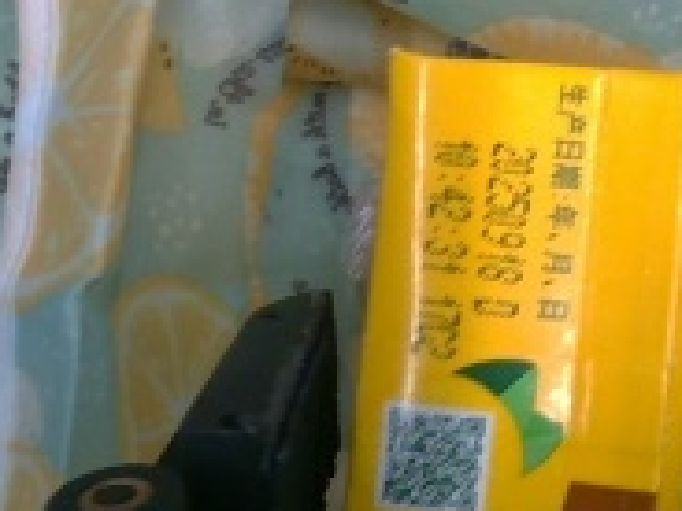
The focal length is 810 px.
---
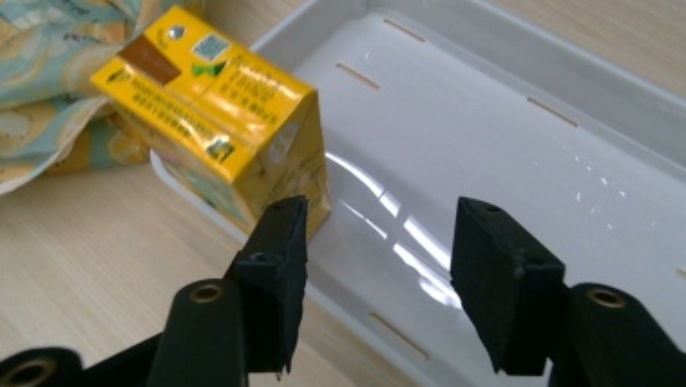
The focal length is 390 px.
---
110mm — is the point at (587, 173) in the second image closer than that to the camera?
nope
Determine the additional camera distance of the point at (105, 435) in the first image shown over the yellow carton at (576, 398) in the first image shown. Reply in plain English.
Close to 50mm.
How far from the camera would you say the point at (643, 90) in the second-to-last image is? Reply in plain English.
That's 71mm.
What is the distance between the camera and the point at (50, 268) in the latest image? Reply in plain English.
209mm, roughly.
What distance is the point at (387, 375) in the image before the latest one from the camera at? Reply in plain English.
Roughly 64mm from the viewpoint.
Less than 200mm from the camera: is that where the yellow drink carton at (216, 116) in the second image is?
yep
